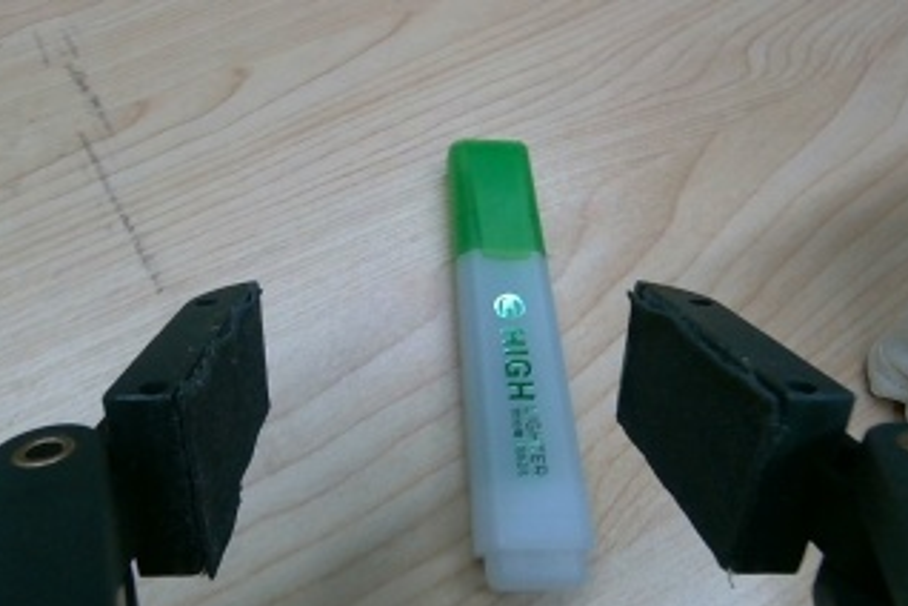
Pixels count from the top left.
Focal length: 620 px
Query: Teleop here, how wide is the highlighter so I can set the jaws (cm)?
Result: 2.3
Query: Depth of the highlighter from the viewer (cm)?
Result: 12.9
